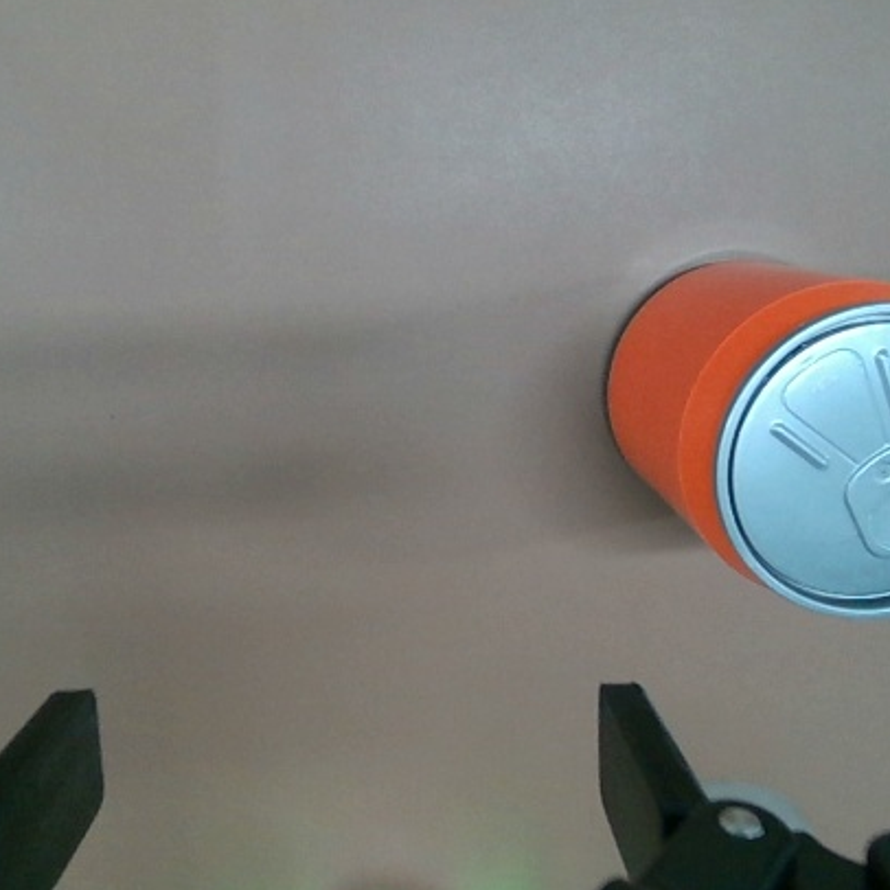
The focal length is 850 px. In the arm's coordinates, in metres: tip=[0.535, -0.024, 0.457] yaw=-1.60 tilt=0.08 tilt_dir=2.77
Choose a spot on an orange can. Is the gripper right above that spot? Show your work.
Orange can: pixel (842, 430)
Going straight down, the gripper lands at: (402, 351)
Offset right in the picture ≈ 0.223 m
Offset up in the picture ≈ -0.012 m
Picture right, in the arm's axes = (cos(yaw), sin(yaw)) = (cos(-1.60), sin(-1.60)) = (-0.029, -1.000)
Picture up, in the arm's axes = (-sin(yaw), cos(yaw)) = (1.000, -0.029)
Move = offset right × picture right + offset up × picture up = 0.223 × (-0.029, -1.000) + (-0.012) × (1.000, -0.029) = (-0.018, -0.223) m
New position = tip + move = (0.535, -0.024) + (-0.018, -0.223) = (0.517, -0.247) m
Distance to move = √((-0.018)² + (-0.223)²) = 0.224 m
Lined up (within 0.02 m)? 0.224 ≥ 0.02, so no
